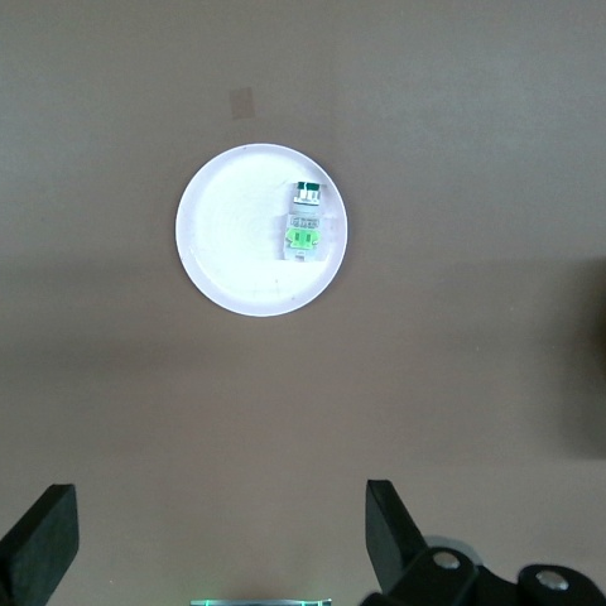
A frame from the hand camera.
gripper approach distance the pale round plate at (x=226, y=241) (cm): 39.0
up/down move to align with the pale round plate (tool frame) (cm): 10.2 up
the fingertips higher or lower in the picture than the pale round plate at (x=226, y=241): lower
